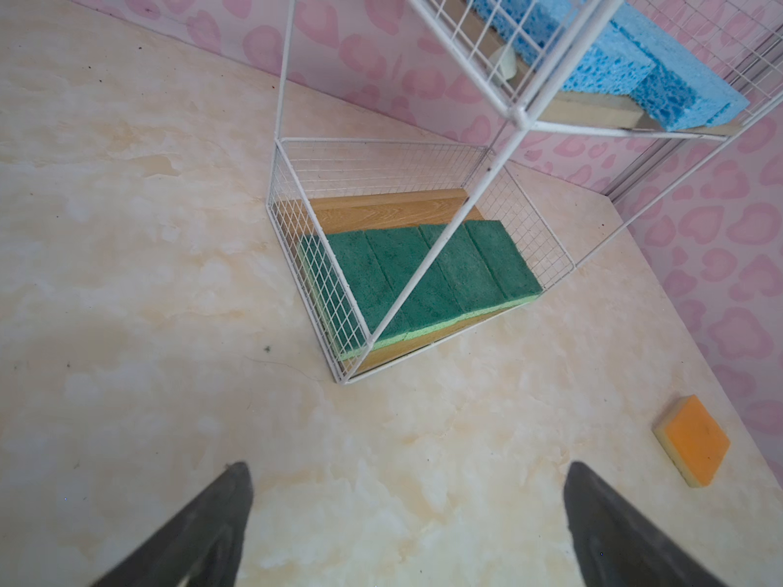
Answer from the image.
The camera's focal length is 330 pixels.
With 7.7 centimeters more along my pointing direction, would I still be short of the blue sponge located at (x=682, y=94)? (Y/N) Y.
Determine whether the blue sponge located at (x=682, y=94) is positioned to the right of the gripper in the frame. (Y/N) Y.
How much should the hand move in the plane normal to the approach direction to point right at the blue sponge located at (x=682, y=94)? Right by 12.4 centimeters, then up by 9.6 centimeters.
